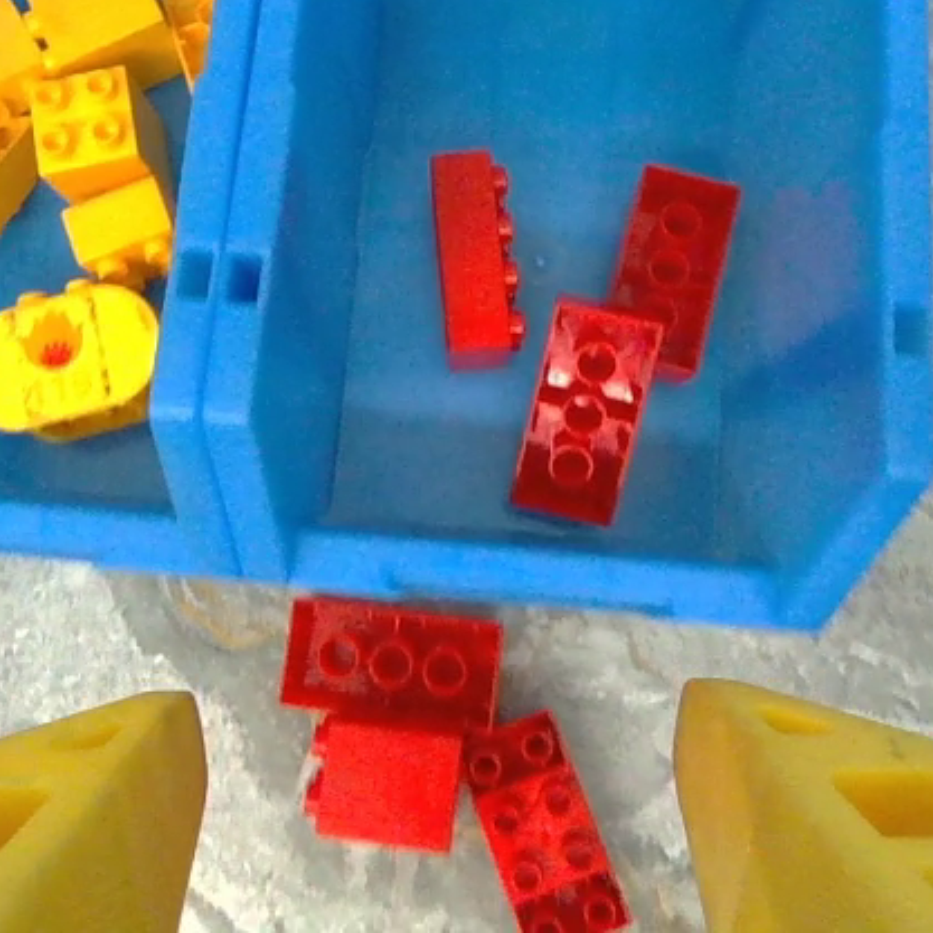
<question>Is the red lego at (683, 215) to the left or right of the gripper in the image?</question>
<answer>Right</answer>
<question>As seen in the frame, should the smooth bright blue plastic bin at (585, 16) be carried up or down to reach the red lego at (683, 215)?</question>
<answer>Down</answer>
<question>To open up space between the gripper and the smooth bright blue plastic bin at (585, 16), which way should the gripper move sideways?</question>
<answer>Left</answer>
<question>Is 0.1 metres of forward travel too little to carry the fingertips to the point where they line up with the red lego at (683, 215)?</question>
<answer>Yes</answer>
